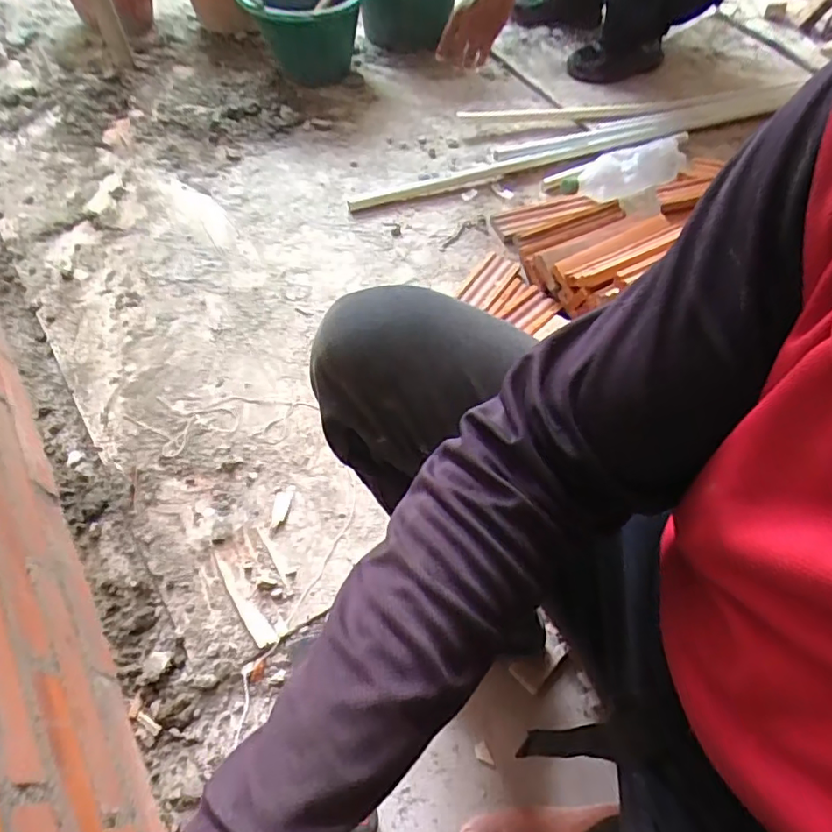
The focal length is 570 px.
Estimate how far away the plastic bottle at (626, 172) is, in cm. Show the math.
Endpoints: (577, 188), (686, 158)
True size ≈ 22.0 cm
Size in pixels = √((686 − 577)² + (188 − 158)²) = 113 px
Depth = focal length × true size / size in pixels = 570 × 22.0 / 113 = 111.0 cm
